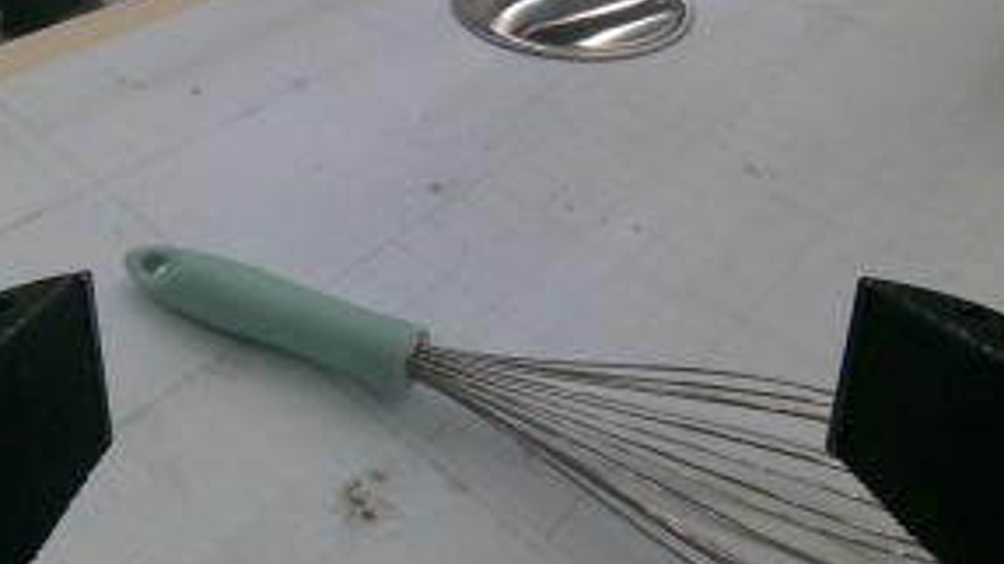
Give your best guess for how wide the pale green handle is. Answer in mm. It's about 25 millimetres across.
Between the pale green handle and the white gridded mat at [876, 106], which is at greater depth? The white gridded mat is further away.
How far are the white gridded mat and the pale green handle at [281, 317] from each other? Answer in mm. That's roughly 331 millimetres.
